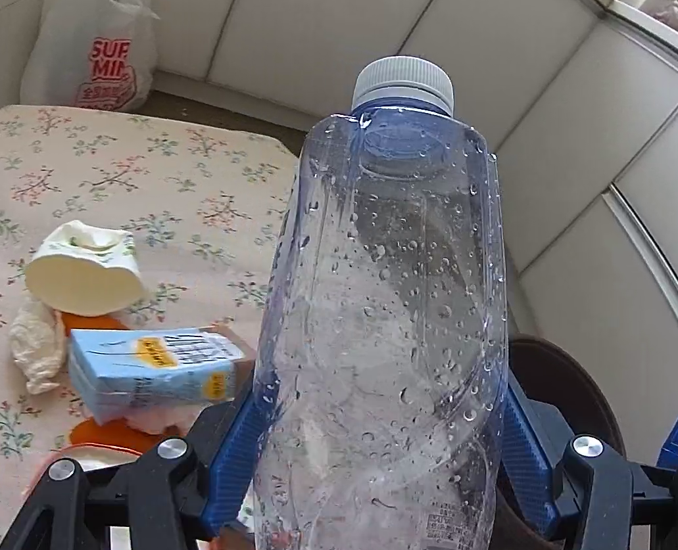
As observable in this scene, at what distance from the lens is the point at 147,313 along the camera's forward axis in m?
0.302

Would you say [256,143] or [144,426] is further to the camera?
[256,143]

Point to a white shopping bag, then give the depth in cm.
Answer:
(92, 24), 55.0 cm

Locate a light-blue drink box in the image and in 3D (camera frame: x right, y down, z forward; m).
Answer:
(150,371), at (-0.104, 0.053, 0.202)

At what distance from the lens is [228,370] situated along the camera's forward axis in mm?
243

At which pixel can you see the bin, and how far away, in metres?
(565, 392), 0.447 metres

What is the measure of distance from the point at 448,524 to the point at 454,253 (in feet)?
0.233

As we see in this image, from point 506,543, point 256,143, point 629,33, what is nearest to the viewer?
point 506,543

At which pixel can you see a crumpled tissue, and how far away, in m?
(37,342), 0.240 m

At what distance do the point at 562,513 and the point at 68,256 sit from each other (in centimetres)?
29.2

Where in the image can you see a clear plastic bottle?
[388, 332]

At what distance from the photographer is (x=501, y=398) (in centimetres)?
9.3

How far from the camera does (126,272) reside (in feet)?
0.847

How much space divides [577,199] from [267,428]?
882 millimetres

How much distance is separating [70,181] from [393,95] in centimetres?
36.3

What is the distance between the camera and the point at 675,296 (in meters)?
0.509

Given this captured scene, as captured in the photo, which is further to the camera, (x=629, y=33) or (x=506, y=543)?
(x=629, y=33)

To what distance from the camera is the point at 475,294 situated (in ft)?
0.333

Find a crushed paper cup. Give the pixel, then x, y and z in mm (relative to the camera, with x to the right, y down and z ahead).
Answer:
[81,269], at (-179, -3, 240)

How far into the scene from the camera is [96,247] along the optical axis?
26.5cm

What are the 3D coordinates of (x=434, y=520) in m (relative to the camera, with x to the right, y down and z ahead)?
(0.022, 0.060, 0.083)

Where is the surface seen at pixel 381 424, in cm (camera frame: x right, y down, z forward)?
(0.9, 3.5, 9.0)

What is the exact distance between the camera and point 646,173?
23.65 inches
